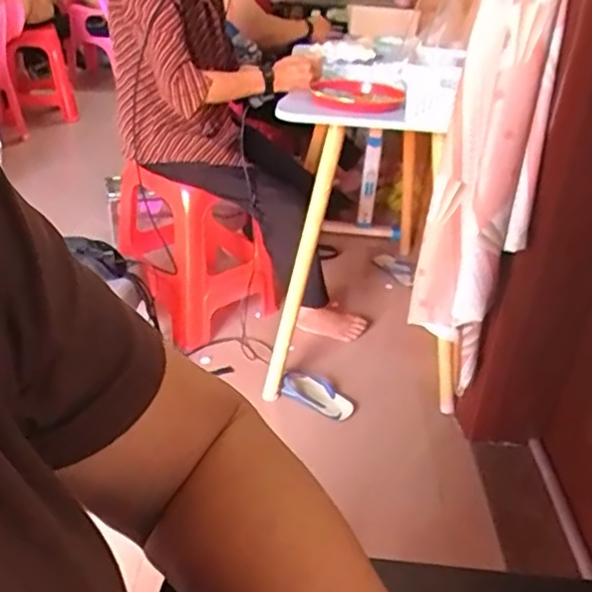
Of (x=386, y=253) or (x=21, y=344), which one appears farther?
(x=386, y=253)

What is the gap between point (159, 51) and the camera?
135.2 cm

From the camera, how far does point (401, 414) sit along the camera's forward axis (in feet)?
5.87

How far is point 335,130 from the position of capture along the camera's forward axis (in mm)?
1348

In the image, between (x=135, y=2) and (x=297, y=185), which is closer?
(x=135, y=2)

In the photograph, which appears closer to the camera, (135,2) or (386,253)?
(135,2)

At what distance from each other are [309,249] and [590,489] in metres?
0.85

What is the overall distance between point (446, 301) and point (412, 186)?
108.0 centimetres

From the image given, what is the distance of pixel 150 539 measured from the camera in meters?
0.32

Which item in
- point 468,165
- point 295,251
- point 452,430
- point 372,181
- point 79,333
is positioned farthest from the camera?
point 372,181

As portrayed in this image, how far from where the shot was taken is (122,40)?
1.41m

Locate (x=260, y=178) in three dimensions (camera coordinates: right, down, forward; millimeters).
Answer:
(-87, -289, 1534)

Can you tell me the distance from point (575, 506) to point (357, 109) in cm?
103.8

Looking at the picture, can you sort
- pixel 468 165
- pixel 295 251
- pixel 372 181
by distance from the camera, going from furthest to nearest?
pixel 372 181, pixel 295 251, pixel 468 165

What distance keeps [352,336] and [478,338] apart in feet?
2.05

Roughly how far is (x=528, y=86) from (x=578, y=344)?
642 mm

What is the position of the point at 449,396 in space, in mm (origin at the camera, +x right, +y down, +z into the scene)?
(404, 263, 1633)

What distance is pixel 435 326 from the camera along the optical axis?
1.40m

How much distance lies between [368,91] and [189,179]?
19.16 inches

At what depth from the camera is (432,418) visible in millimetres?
1708

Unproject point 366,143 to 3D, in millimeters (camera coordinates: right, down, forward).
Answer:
(260, -566, 2303)

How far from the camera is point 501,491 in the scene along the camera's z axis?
62.00 inches

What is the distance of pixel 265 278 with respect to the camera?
1851 millimetres
